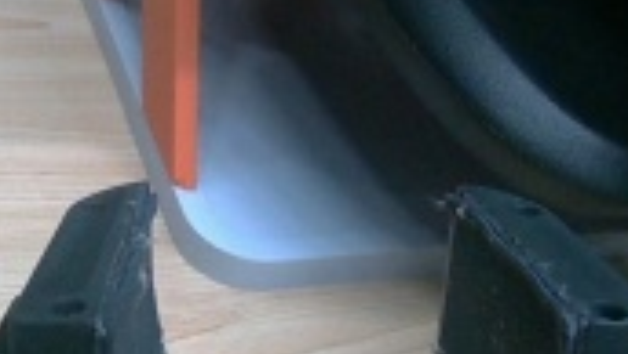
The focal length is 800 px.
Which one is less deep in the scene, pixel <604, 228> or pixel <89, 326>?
pixel <89, 326>
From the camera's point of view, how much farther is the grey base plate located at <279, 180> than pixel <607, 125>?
6.4 cm
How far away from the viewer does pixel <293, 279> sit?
22.8 cm
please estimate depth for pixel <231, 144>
25.9 cm
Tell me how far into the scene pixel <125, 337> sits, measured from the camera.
8.0 cm
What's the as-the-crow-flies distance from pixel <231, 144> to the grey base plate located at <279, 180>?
2.1 cm
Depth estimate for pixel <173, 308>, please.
21.0 cm
